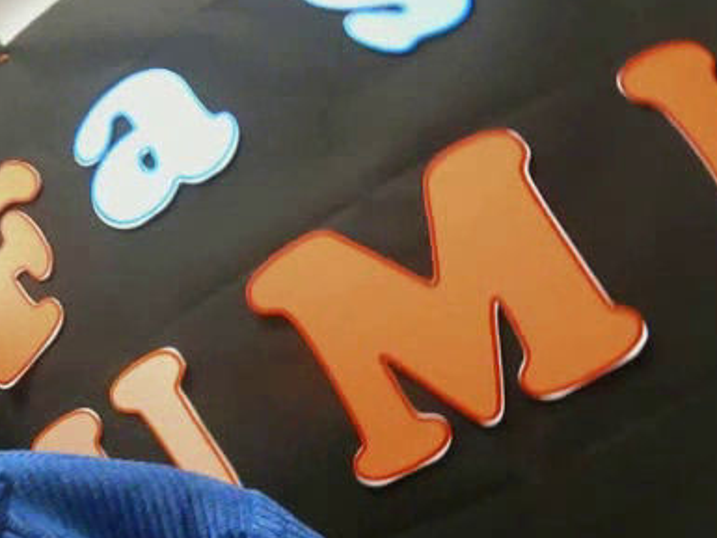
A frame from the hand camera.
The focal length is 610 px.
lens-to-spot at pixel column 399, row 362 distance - 65.3 cm
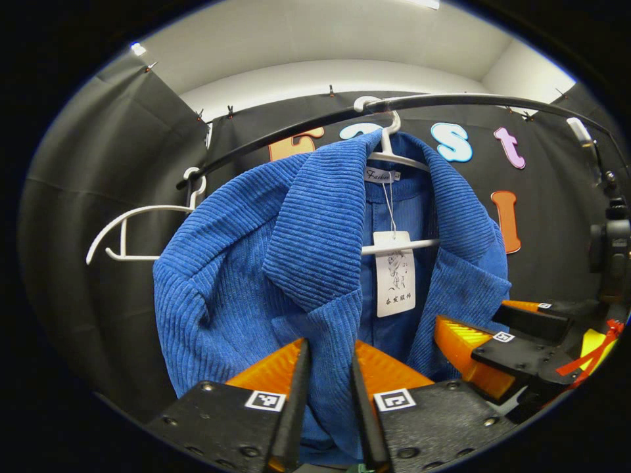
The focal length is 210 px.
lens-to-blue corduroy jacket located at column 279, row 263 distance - 12.6 cm
